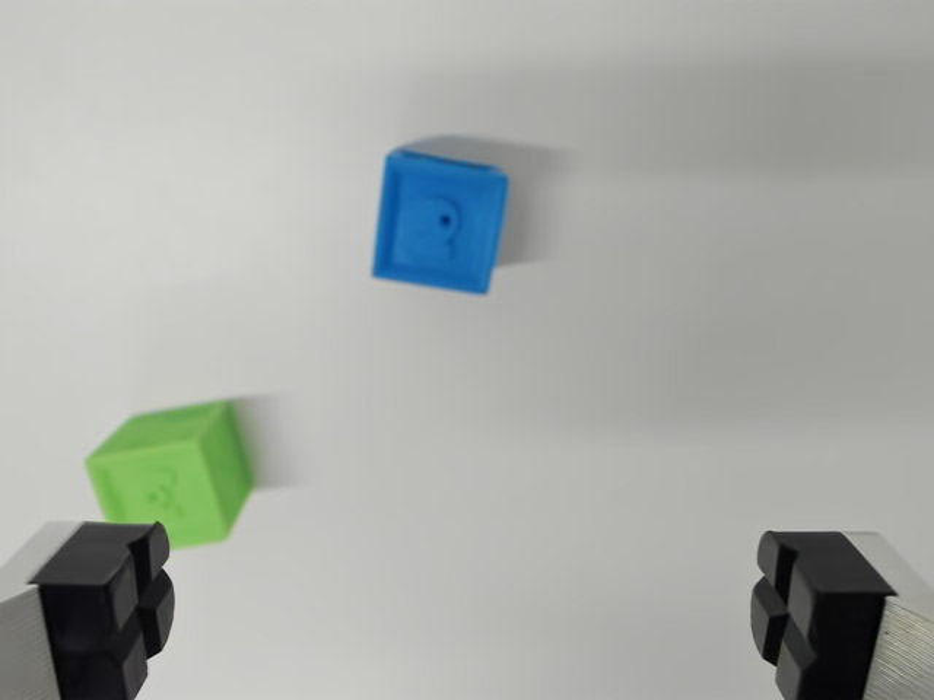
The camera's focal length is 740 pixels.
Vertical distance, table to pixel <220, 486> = 0.044m
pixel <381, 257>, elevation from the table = 0.051m
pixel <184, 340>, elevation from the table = 0.000m
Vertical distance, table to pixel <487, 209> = 0.051m
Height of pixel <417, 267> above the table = 0.051m
